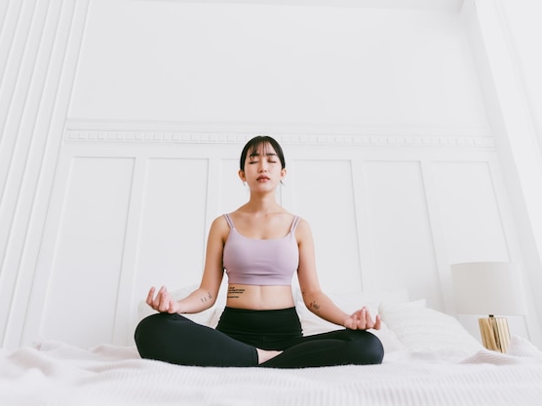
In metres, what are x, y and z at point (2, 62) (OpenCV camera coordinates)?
(-2.10, -1.10, 2.74)

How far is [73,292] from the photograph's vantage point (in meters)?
2.23

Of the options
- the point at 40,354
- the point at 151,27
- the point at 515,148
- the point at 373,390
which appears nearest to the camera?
the point at 373,390

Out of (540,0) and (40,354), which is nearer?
(40,354)

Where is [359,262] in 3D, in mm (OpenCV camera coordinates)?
(606, 409, 2429)

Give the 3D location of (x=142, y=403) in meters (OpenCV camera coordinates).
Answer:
(-0.20, 0.31, 0.54)

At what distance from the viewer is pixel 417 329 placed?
169 centimetres

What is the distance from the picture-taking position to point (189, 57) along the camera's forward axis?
9.63ft

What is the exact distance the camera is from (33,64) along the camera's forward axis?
2764mm

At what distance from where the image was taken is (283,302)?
1279mm

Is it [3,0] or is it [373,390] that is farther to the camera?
[3,0]

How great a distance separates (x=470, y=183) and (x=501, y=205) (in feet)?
0.86

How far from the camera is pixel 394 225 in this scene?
2541 millimetres

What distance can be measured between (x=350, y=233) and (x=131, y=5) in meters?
2.70

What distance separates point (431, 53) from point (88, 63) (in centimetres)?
290

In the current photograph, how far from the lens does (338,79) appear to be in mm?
2946

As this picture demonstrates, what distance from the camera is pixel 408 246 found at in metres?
2.49

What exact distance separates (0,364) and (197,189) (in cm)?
180

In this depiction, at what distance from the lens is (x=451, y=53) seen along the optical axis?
3.09m

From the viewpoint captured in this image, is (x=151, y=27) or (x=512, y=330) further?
(x=151, y=27)

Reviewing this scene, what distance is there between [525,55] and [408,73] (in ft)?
2.70

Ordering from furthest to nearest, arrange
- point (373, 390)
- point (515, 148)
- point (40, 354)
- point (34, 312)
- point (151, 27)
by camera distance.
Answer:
point (151, 27)
point (515, 148)
point (34, 312)
point (40, 354)
point (373, 390)

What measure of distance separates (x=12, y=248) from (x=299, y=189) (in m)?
1.96
